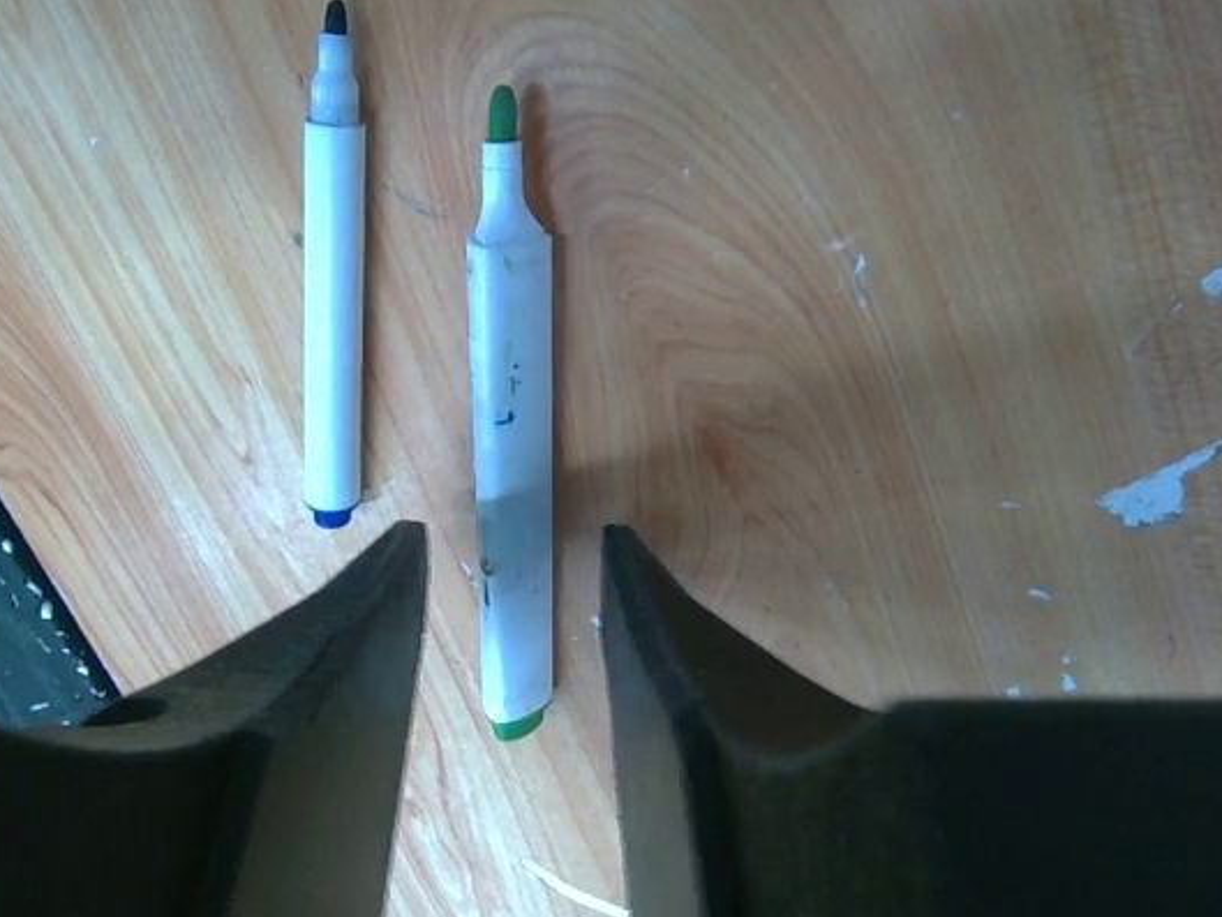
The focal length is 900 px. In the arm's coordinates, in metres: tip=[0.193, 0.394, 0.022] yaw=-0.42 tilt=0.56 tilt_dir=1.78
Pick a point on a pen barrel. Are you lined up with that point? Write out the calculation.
Pen barrel: pixel (331, 146)
Going straight down, the gripper lands at: (513, 549)
Gap right in the image: about -0.028 m
Gap up in the image: about 0.062 m
Image right, in the arm's axes = (cos(yaw), sin(yaw)) = (cos(-0.42), sin(-0.42)) = (0.913, -0.408)
Image up, in the arm's axes = (-sin(yaw), cos(yaw)) = (0.408, 0.913)
Move = gap right * image right + gap up * image up = -0.028 * (0.913, -0.408) + 0.062 * (0.408, 0.913) = (0.000, 0.068) m
New position = tip + move = (0.193, 0.394) + (0.000, 0.068) = (0.193, 0.462) m
Length of the move = sqrt(0.000^2 + 0.068^2) = 0.068 m
Lined up (within 0.02 m)? 0.068 >= 0.02, so no
